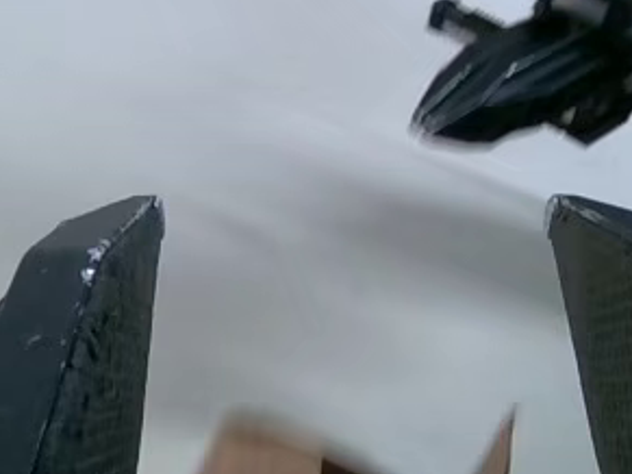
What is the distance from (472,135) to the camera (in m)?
0.253

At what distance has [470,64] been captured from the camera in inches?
10.38

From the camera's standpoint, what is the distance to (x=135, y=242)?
0.085 meters

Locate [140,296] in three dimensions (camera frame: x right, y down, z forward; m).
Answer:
(-0.018, 0.006, 0.087)

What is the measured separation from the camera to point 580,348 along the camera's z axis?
0.099 metres

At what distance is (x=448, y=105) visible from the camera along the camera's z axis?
0.832 ft

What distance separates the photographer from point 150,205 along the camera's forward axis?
0.315 feet

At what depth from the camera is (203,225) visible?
0.384 meters

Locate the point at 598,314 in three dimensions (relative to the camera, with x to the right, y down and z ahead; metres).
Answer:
(0.029, 0.008, 0.091)

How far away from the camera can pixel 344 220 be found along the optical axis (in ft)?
1.363

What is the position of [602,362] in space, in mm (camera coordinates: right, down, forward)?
(29, 12, 90)

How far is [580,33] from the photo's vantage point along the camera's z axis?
270mm
